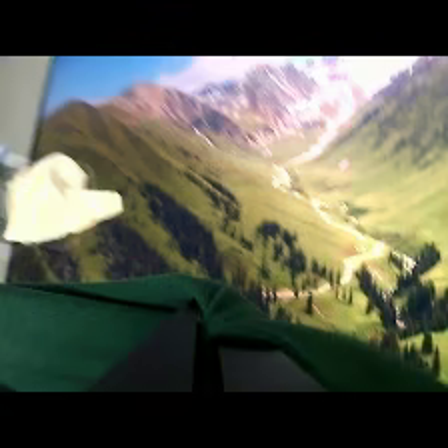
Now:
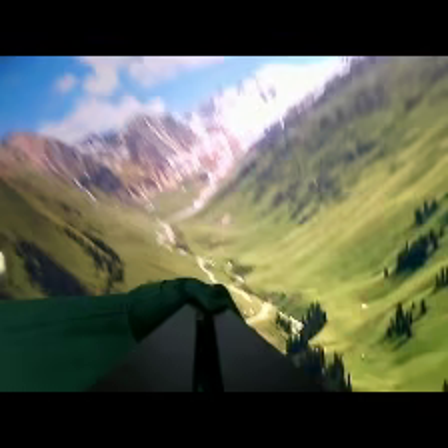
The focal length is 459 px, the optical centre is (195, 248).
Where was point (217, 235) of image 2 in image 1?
[333, 178]
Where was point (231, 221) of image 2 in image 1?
[348, 165]
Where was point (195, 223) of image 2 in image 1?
[312, 167]
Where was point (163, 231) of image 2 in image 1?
[279, 174]
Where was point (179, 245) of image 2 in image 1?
[294, 188]
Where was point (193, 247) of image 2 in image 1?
[308, 190]
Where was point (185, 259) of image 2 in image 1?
[299, 200]
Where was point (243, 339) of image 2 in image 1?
on the gripper
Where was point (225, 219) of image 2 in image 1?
[342, 163]
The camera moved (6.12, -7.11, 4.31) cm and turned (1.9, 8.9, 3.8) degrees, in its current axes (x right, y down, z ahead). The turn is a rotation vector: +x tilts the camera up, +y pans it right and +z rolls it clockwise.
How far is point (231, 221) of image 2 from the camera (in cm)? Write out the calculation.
Match in image 1: (348, 165)
Lens distortion: small
Corrected for the turn = (348, 165) rotated by (-1.9, -8.9, -3.8) degrees = (267, 176)
Disparity in y = 176 - 221 = -45 px
Pixels from centre = 176 - 248 = -72 px
Depth = (focal length · move down - pixels from centre · move ahead) / disparity = (459 · (-7.11) - (-72) · 4.31) / (-45) = (-3263.49 - (-310.32)) / (-45) = -2953.17 / (-45) = 65.6 cm
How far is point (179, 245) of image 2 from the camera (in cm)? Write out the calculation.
Match in image 1: (294, 188)
Lens distortion: small
Corrected for the turn = (294, 188) rotated by (-1.9, -8.9, -3.8) degrees = (217, 201)
Disparity in y = 201 - 245 = -44 px
Pixels from centre = 201 - 248 = -47 px
Depth = (focal length · move down - pixels from centre · move ahead) / disparity = (459 · (-7.11) - (-47) · 4.31) / (-44) = (-3263.49 - (-202.57)) / (-44) = -3060.92 / (-44) = 69.6 cm
